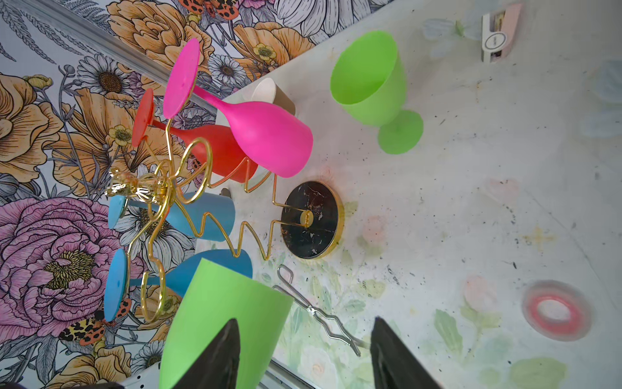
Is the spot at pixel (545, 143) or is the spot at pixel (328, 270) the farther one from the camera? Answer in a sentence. Between the spot at pixel (545, 143) and the spot at pixel (328, 270), the object deeper in the scene is the spot at pixel (328, 270).
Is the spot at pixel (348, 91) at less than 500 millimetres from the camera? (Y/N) Y
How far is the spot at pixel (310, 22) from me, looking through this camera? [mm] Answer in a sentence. Seen from the camera, the spot at pixel (310, 22) lies at a depth of 519 millimetres.
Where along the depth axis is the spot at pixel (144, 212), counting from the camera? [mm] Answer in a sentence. From where the picture was taken, the spot at pixel (144, 212) is about 714 millimetres away.
